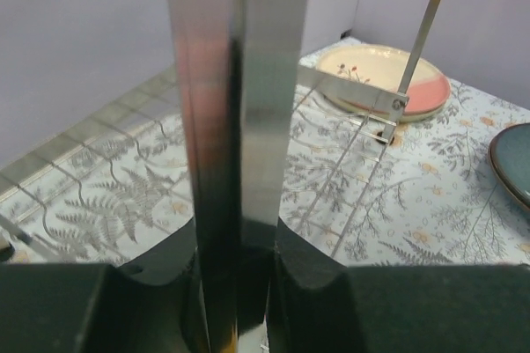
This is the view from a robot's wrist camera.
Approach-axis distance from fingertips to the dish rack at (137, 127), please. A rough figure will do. about 26 cm
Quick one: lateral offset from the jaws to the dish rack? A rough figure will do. left by 14 cm
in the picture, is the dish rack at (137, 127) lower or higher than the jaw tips higher
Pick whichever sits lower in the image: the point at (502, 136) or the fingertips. the fingertips
